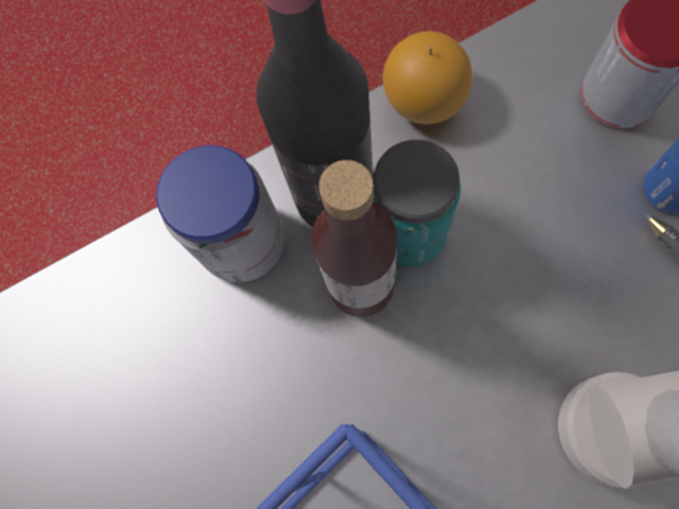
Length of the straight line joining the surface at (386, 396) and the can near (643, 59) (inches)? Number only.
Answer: 13.7
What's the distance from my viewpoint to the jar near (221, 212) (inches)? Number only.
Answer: 18.5
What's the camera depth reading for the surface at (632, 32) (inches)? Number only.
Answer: 19.9
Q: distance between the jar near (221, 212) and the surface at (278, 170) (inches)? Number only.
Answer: 6.0
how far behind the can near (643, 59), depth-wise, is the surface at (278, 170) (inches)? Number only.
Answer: 4.4
